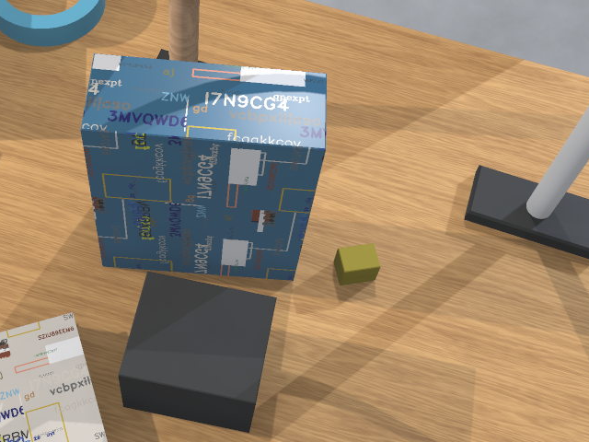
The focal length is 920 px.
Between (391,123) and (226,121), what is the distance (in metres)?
0.281

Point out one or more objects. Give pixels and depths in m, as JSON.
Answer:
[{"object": "block", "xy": [356, 264], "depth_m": 0.721}, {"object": "box", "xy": [196, 352], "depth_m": 0.625}]

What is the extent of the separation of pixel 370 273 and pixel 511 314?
12.0 cm

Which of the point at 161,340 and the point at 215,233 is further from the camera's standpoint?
the point at 215,233

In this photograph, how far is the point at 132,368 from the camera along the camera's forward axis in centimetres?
61.4

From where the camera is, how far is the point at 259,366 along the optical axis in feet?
2.051

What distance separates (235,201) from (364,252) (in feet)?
0.467

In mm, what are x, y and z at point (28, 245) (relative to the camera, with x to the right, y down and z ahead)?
(-212, 19, 726)

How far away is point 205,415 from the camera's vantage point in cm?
65.4

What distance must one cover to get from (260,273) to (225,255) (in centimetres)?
3.8

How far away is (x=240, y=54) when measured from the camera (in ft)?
2.770

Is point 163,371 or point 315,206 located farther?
point 315,206

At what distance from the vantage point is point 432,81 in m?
0.853

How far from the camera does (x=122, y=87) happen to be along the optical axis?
1.901 ft

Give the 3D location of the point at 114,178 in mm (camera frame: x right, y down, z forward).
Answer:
(-120, -29, 609)

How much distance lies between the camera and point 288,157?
581 mm

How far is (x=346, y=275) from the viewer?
0.724m
